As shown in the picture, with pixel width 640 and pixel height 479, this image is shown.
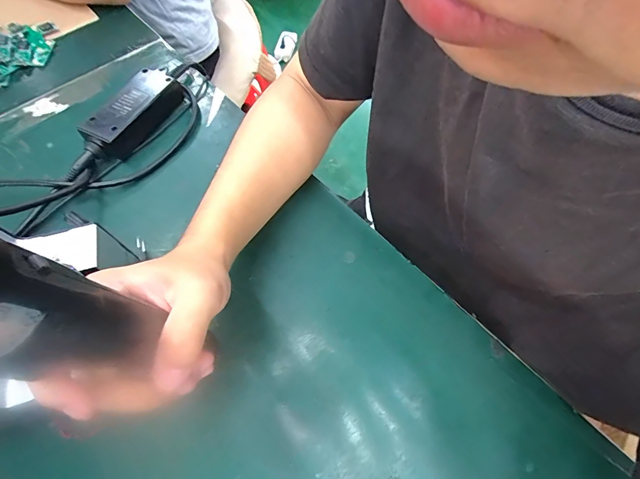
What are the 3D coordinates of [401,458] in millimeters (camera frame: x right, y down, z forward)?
(63, 170, 270)

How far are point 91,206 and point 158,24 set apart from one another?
1.645 feet

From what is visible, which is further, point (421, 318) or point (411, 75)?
point (421, 318)

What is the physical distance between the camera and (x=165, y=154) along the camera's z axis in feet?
1.324

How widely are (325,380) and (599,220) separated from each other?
0.743 feet

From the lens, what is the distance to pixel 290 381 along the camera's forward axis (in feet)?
0.978

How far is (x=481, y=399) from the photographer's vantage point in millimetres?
292

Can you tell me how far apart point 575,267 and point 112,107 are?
0.461 metres

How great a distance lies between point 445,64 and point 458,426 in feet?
0.914

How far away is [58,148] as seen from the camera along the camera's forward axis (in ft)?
1.346

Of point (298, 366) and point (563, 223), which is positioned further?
point (298, 366)

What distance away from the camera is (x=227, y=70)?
84.1 centimetres

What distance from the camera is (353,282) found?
0.337 metres

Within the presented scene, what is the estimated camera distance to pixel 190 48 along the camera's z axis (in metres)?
0.729

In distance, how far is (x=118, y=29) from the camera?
50.5cm

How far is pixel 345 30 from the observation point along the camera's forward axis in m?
0.293

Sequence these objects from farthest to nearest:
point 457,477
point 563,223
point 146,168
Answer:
point 146,168
point 457,477
point 563,223

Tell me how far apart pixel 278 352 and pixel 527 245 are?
8.52 inches

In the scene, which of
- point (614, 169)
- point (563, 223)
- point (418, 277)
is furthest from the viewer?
point (418, 277)

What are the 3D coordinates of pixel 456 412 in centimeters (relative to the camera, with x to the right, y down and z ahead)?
(11.3, 14.3, 28.7)

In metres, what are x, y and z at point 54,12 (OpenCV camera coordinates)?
(-0.391, -0.336, 0.518)

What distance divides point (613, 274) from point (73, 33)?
0.688m

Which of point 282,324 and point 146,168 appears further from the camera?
point 146,168
